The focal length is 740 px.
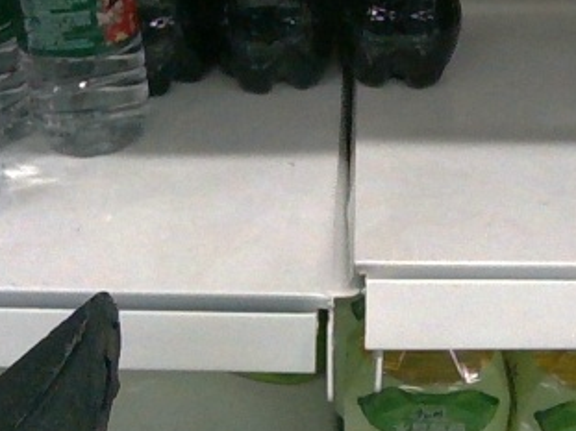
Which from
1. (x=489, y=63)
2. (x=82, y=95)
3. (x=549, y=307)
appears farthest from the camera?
(x=489, y=63)

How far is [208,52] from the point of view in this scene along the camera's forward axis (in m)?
0.488

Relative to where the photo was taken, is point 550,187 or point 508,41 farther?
point 508,41

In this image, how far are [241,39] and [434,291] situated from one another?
0.707 ft

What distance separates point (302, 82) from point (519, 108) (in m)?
0.138

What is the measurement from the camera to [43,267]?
348mm

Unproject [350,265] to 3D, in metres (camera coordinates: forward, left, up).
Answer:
(0.334, -0.029, -0.022)

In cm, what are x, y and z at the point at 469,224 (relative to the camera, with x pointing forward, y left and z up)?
(34.0, -8.4, -0.4)

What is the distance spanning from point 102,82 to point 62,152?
2.02 inches

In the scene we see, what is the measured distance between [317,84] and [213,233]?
16.0 cm

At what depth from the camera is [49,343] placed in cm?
9.3

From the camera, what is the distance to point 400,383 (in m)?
0.390

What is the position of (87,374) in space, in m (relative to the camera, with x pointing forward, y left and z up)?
(0.092, 0.024, -0.019)

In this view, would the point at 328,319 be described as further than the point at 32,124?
No

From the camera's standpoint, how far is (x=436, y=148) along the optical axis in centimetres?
39.7

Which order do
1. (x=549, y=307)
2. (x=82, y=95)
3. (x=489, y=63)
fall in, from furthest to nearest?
(x=489, y=63) → (x=82, y=95) → (x=549, y=307)

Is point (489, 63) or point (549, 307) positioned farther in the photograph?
point (489, 63)

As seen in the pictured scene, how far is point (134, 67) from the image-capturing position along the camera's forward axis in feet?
1.336

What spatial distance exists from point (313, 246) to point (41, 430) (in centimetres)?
27.5

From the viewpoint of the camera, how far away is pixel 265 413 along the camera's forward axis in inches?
23.12

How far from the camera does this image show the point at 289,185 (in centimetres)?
39.5

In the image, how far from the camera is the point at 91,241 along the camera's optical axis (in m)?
0.363

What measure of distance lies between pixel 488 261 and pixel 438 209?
0.143 ft
